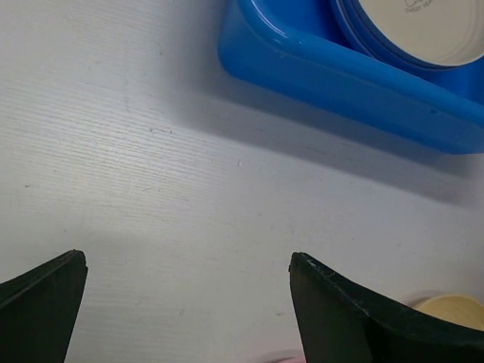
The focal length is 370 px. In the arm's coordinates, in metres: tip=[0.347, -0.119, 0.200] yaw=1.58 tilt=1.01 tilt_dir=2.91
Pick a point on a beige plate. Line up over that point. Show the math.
Beige plate: at (463, 310)
Going straight down, the gripper lands at: (117, 253)
Gap right in the image: about 0.401 m
Gap up in the image: about -0.067 m
Image right, in the arm's axes = (cos(yaw), sin(yaw)) = (cos(1.58), sin(1.58)) = (-0.009, 1.000)
Image up, in the arm's axes = (-sin(yaw), cos(yaw)) = (-1.000, -0.009)
Move = gap right * image right + gap up * image up = 0.401 * (-0.009, 1.000) + (-0.067) * (-1.000, -0.009) = (0.063, 0.402) m
New position = tip + move = (0.347, -0.119) + (0.063, 0.402) = (0.410, 0.283) m
Distance to move = sqrt(0.063^2 + 0.402^2) = 0.407 m
Lined up to begin with (within 0.02 m)? 0.407 >= 0.02, so no
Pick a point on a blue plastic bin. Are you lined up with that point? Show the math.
Blue plastic bin: at (283, 44)
Going straight down, the gripper lands at: (117, 253)
Gap right in the image: about 0.085 m
Gap up in the image: about 0.137 m
Image right, in the arm's axes = (cos(yaw), sin(yaw)) = (cos(1.58), sin(1.58)) = (-0.009, 1.000)
Image up, in the arm's axes = (-sin(yaw), cos(yaw)) = (-1.000, -0.009)
Move = gap right * image right + gap up * image up = 0.085 * (-0.009, 1.000) + 0.137 * (-1.000, -0.009) = (-0.138, 0.084) m
New position = tip + move = (0.347, -0.119) + (-0.138, 0.084) = (0.209, -0.035) m
Distance to move = sqrt((-0.138)^2 + 0.084^2) = 0.162 m
Lined up (within 0.02 m)? 0.162 >= 0.02, so no
